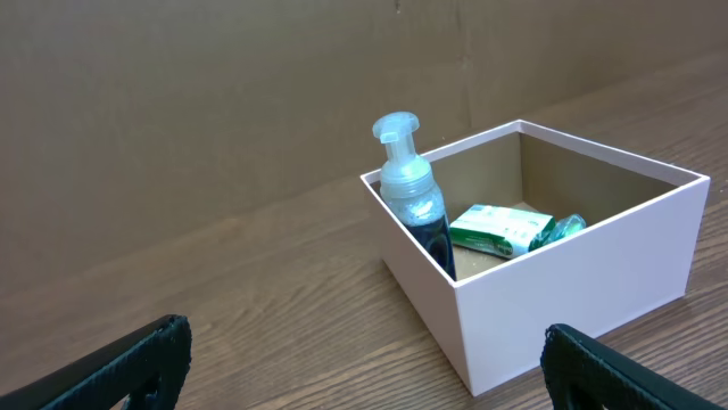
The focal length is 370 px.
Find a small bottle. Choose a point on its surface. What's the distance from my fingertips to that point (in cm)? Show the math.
Where the fingertips would meet: pixel (362, 337), depth: about 9.5 cm
Small bottle: pixel (411, 191), depth: about 28.2 cm
Ahead = object depth - fingertip depth = 28.2 - 9.5 = 18.7 cm
Right of the fingertips: about 3.5 cm
Down from the fingertips: about -4.5 cm
Distance = sqrt(ahead^2 + right^2 + down^2) = sqrt(18.7^2 + 3.5^2 + (-4.5)^2) = 19.5 cm
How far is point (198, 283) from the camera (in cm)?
45.8
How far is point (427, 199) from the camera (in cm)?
28.4
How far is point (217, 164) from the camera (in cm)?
56.5
